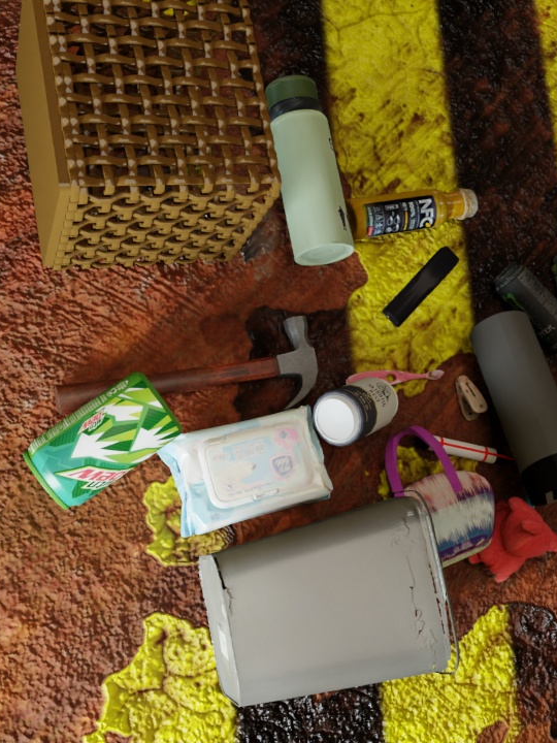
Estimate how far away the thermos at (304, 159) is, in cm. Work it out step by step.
Edges: (289, 75), (327, 265)
Physical size across the view ~ 24.2 cm
Size in the image = sqrt((327 - 289)**2 + (265 - 75)**2) = 194 px
Focal length ~ 950 px
Distance from the camera = focal length * physical size / size in the image = 950 * 24.2 / 194 = 118.5 cm
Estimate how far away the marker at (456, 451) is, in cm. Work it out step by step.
Edges: (417, 442), (505, 461)
Physical size across the view ~ 11.5 cm
Size in the image = sqrt((505 - 417)**2 + (461 - 442)**2) = 90 px
Distance from the camera = focal length * physical size / size in the image = 950 * 11.5 / 90 = 121.4 cm
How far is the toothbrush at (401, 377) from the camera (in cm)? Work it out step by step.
Edges: (347, 378), (441, 377)
Physical size across the view ~ 11.9 cm
Size in the image = sqrt((441 - 347)**2 + (378 - 377)**2) = 94 px
Distance from the camera = focal length * physical size / size in the image = 950 * 11.9 / 94 = 120.3 cm
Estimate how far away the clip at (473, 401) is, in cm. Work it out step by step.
Edges: (456, 378), (478, 415)
Physical size across the view ~ 5.6 cm
Size in the image = sqrt((478 - 456)**2 + (415 - 378)**2) = 43 px
Distance from the camera = focal length * physical size / size in the image = 950 * 5.6 / 43 = 123.7 cm
